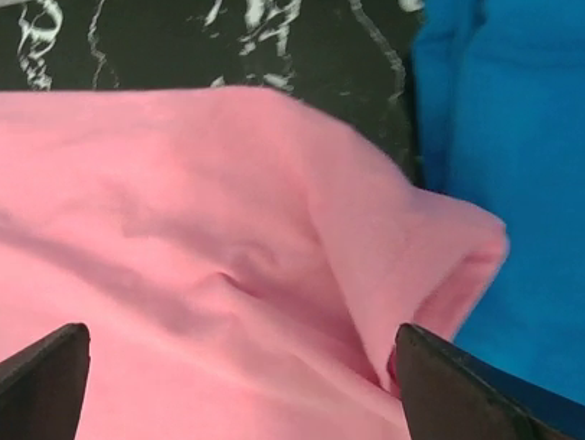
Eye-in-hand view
> Depth to point (572, 250), please. Report lengths in cm.
24.1
> Tell which is farther away: point (82, 90) or point (559, 263).
point (82, 90)
> Of point (13, 126) and point (398, 313), which has the smaller depth?
point (398, 313)
> What's the range from the camera to point (208, 55), in cm?
31.6
> Is the separation between point (582, 368) and the camera under 50cm?
yes
> What's the spatial distance between point (572, 250) and point (582, 368), in cm?
4.9
